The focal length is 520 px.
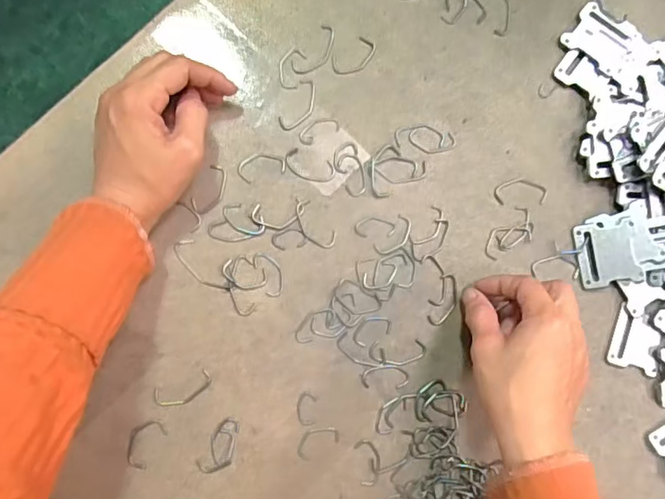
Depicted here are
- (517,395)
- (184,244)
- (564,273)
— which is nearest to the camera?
(517,395)

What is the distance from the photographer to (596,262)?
1.326ft

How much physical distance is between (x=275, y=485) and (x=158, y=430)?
0.297 ft

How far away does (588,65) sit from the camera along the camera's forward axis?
16.19 inches

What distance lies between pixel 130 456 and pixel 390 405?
0.607 feet

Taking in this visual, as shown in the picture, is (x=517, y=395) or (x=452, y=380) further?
(x=452, y=380)

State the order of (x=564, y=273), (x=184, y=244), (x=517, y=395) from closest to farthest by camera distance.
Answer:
(x=517, y=395), (x=184, y=244), (x=564, y=273)

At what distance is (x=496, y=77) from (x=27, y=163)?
1.141 feet

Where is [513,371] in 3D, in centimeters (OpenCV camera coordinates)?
(10.7, 7.2, 30.9)

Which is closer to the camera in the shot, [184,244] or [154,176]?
[154,176]

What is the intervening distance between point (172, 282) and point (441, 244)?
0.199 m

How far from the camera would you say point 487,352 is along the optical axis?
326 millimetres

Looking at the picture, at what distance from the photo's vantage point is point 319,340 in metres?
0.379

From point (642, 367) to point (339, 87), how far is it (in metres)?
0.322

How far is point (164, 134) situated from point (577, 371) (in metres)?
0.291

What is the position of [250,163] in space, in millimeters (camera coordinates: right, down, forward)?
(-59, -62, 379)

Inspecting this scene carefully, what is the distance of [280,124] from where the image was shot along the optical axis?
15.09 inches

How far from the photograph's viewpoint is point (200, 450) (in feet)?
1.190

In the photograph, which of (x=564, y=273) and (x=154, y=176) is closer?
(x=154, y=176)

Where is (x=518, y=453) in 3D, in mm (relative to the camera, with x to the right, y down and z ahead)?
(105, 115, 294)

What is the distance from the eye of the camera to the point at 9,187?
0.357m

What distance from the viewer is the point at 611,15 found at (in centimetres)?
41.5

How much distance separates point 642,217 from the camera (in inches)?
15.69
